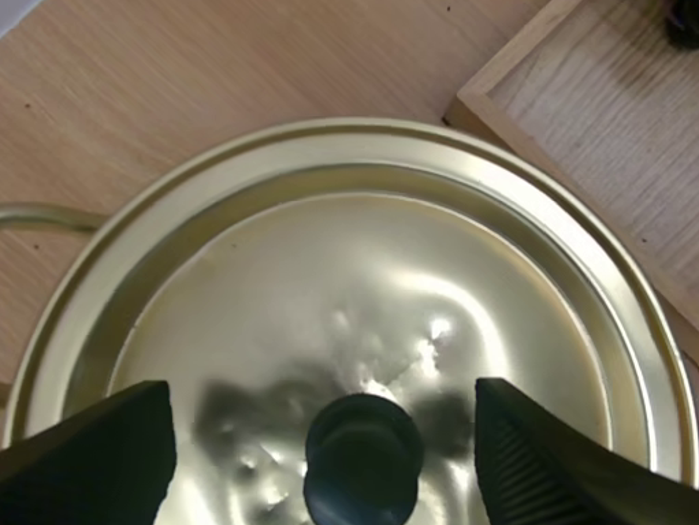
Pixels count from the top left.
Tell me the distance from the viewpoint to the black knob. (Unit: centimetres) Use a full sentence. The black knob appears at a camera distance of 10 centimeters.
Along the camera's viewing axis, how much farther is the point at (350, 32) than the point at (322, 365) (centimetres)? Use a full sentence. The additional distance from the camera to the point at (350, 32), beyond the point at (322, 365), is 8 centimeters.
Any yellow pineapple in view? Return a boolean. False
